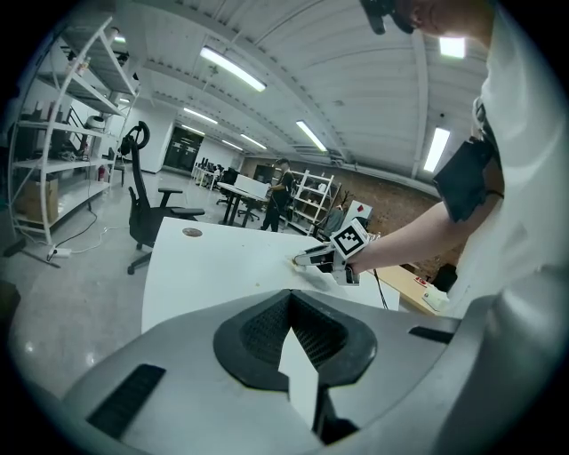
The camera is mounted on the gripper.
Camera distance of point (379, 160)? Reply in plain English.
Point (379, 160) is at a depth of 10.1 ft.
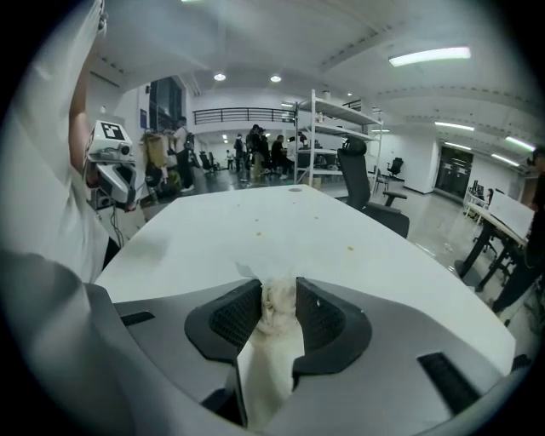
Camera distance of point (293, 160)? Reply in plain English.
Point (293, 160) is at a depth of 9.8 ft.
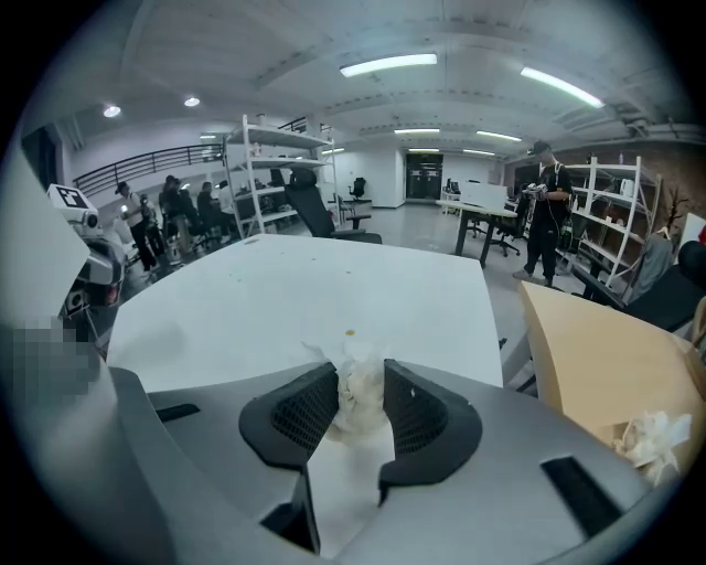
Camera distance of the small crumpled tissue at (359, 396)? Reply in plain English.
The small crumpled tissue at (359, 396) is at a depth of 0.3 ft.
